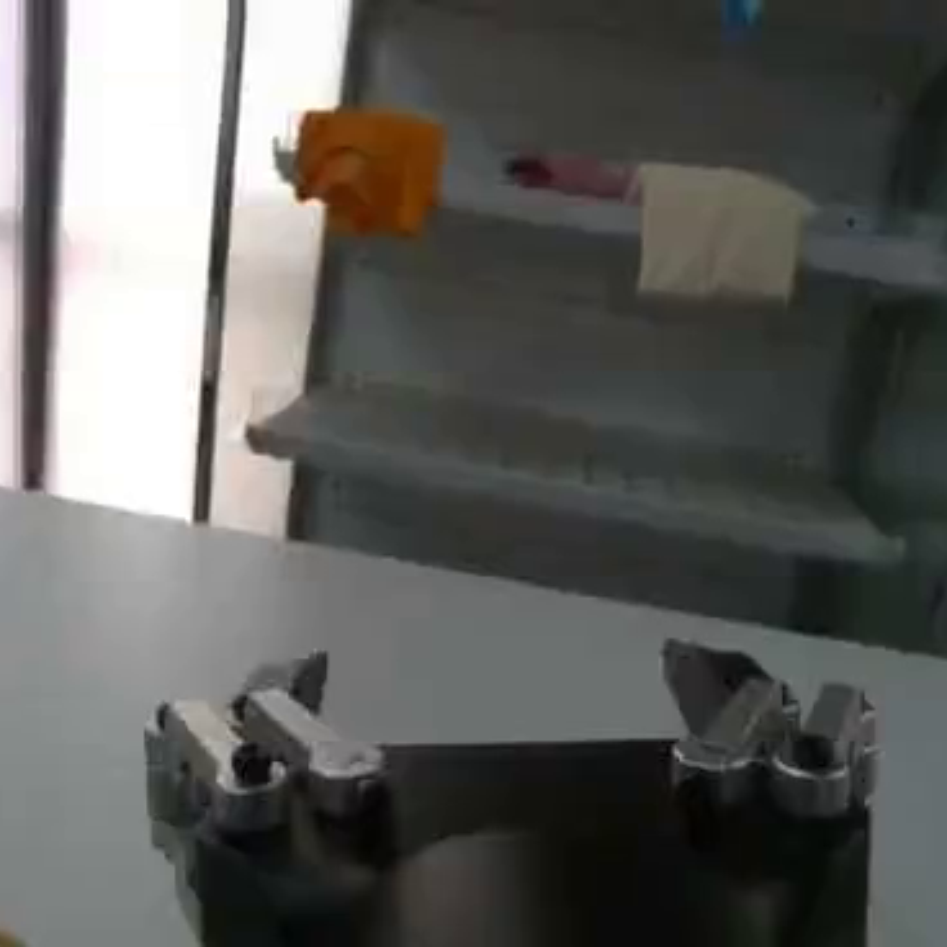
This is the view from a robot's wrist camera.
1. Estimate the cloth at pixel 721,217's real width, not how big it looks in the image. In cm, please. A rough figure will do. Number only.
20
